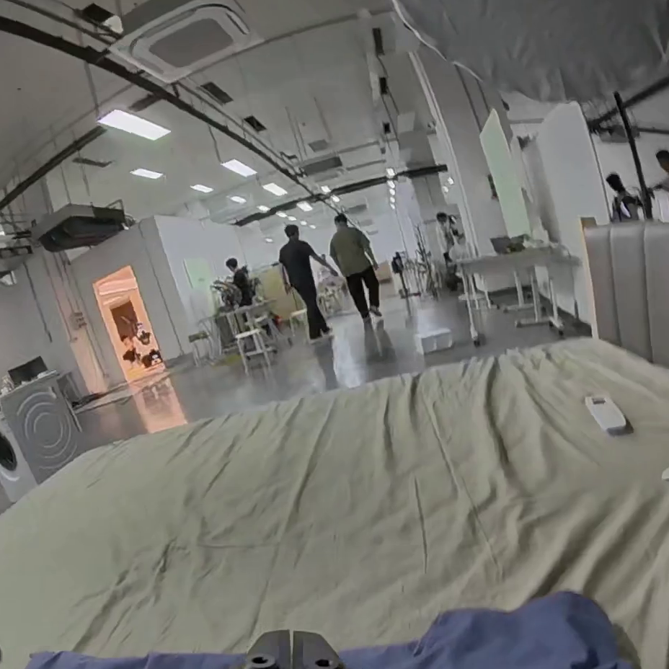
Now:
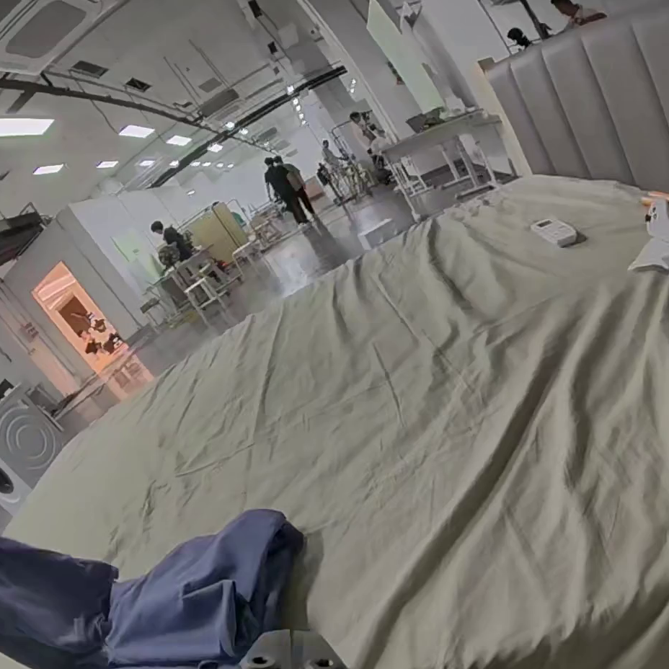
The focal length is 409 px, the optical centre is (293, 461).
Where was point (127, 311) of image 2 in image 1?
[175, 334]
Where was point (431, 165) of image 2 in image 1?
[500, 284]
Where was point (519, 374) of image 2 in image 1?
[540, 557]
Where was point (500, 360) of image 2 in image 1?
[527, 537]
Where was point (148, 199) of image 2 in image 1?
[228, 234]
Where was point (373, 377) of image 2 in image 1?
[408, 515]
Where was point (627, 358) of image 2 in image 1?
[636, 570]
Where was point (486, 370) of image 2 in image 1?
[512, 545]
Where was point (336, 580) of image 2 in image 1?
out of view
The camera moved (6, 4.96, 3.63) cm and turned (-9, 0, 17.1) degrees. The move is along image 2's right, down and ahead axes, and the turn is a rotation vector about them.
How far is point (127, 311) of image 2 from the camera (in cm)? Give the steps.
In image 1: (175, 334)
Lens distortion: too large to triangulate
Estimated depth ≈ 677.6 cm
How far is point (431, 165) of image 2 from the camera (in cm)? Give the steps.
In image 1: (500, 284)
Lens distortion: too large to triangulate
Estimated depth ≈ 419.7 cm
